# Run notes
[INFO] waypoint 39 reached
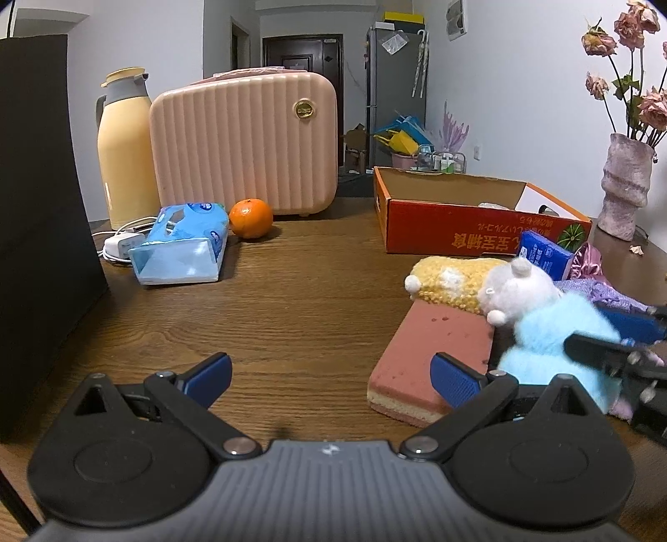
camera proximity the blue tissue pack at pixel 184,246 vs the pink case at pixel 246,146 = the blue tissue pack
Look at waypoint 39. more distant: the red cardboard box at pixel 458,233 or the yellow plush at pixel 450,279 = the red cardboard box
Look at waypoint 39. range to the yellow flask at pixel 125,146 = 42 cm
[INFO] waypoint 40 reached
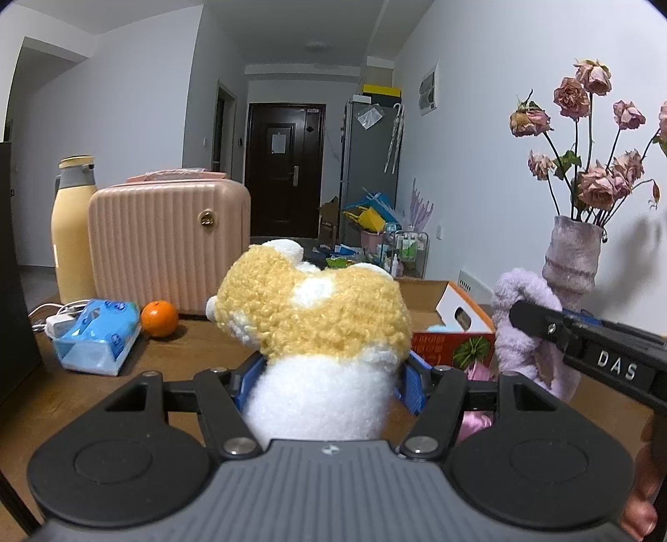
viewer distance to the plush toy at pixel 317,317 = 12 cm
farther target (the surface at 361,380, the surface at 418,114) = the surface at 418,114
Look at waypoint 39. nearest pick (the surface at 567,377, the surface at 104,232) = the surface at 567,377
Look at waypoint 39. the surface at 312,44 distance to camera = 365 cm
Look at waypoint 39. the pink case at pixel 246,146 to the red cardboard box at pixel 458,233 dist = 33 cm
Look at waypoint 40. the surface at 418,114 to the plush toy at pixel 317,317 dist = 266 cm
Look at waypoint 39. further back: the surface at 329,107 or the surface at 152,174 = the surface at 152,174
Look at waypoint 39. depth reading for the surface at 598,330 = 13 cm
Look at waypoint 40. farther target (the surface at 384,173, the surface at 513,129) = the surface at 384,173
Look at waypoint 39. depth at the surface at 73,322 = 26 cm
